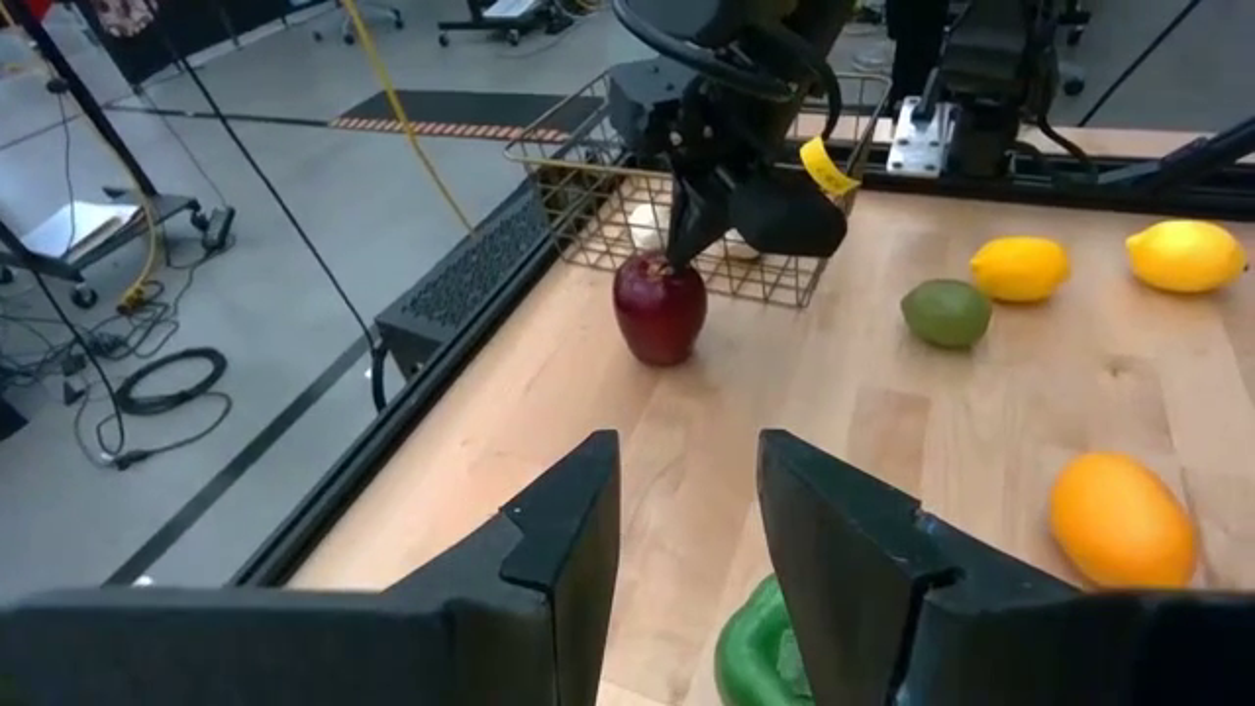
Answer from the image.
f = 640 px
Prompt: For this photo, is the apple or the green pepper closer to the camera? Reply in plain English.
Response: The nearer one is the green pepper.

